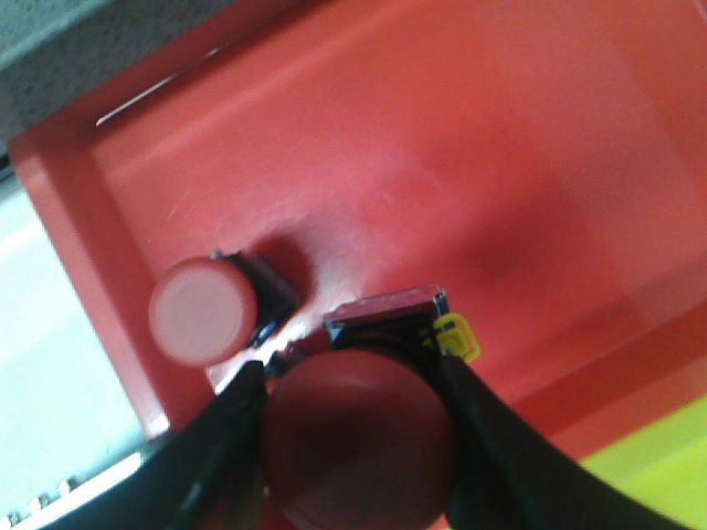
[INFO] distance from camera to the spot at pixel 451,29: 10.0 inches
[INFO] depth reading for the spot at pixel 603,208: 9.7 inches
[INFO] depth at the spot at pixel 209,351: 7.4 inches
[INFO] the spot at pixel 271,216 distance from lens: 10.3 inches
